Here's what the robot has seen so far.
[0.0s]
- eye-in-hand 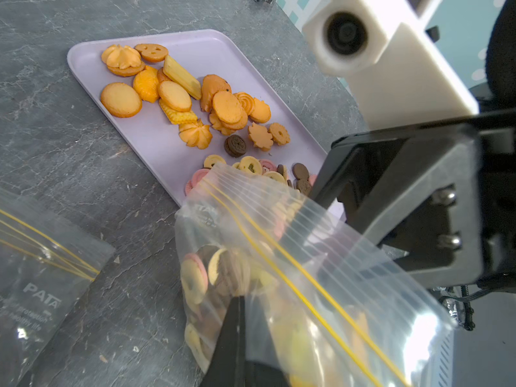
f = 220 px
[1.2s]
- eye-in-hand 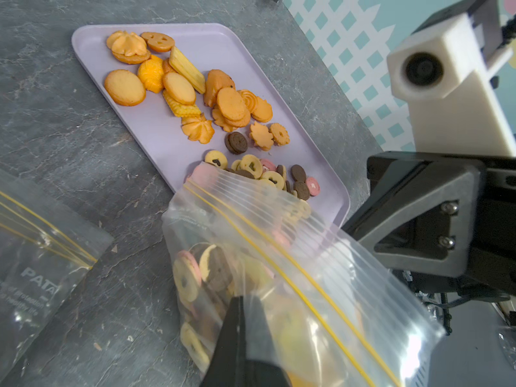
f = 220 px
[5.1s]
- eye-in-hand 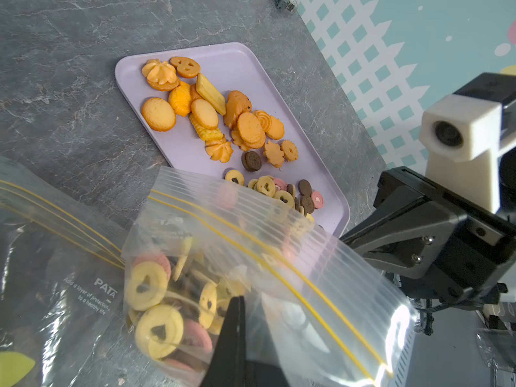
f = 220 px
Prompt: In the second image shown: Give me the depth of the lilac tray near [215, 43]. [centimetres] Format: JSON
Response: {"value_cm": 35.8}

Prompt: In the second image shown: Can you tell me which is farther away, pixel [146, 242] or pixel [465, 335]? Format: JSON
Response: {"value": "pixel [465, 335]"}

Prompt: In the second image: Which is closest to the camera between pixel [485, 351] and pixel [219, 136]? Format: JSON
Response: {"value": "pixel [219, 136]"}

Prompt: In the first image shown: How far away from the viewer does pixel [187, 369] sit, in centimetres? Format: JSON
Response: {"value_cm": 17.9}

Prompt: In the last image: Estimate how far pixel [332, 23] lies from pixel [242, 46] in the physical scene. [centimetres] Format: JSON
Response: {"value_cm": 39.3}

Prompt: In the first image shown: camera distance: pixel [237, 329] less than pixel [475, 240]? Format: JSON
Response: {"value": true}

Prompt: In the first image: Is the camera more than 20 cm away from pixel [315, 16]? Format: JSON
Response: {"value": false}

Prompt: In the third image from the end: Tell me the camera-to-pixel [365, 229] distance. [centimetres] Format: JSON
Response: {"value_cm": 10.1}

